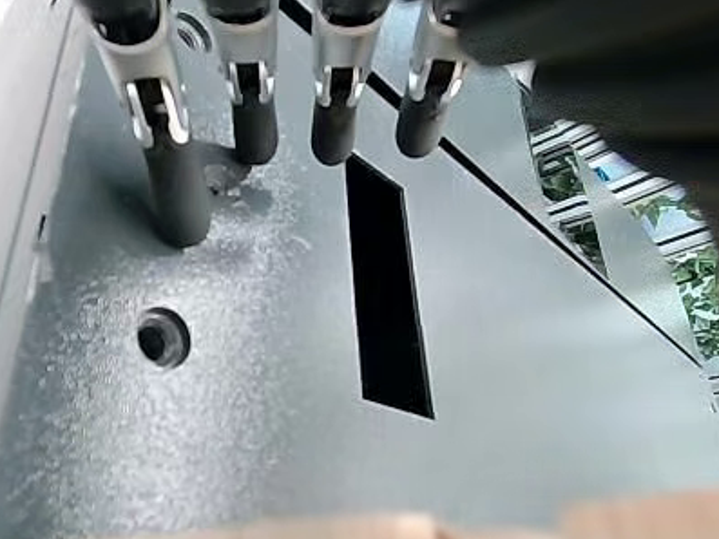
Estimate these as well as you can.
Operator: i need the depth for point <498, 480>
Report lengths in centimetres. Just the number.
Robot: 20.5
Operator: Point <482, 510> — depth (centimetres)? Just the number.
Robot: 18.7
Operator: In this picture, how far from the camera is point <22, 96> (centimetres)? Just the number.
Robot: 15.2
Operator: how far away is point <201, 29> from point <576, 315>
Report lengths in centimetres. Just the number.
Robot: 28.1
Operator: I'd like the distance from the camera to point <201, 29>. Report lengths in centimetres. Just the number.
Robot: 16.3
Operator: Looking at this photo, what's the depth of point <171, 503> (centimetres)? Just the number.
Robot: 9.8
